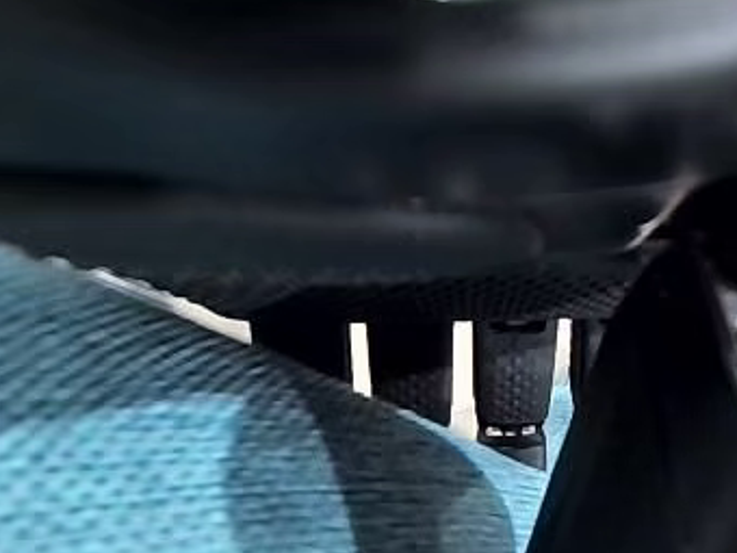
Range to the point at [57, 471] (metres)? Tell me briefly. Around 0.064 metres.
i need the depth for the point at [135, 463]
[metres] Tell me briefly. Approximately 0.068 metres.
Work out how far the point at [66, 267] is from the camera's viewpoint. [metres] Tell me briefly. Maybe 0.081 metres.
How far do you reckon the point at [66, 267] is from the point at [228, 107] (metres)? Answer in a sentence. I get 0.035 metres.
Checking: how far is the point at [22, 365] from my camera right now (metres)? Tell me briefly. Roughly 0.069 metres from the viewpoint.
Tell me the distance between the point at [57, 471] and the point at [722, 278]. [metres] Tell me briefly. Roughly 0.064 metres.
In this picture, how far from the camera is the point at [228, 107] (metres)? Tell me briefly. Around 0.056 metres.
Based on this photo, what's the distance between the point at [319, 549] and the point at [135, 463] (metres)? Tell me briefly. Approximately 0.021 metres.
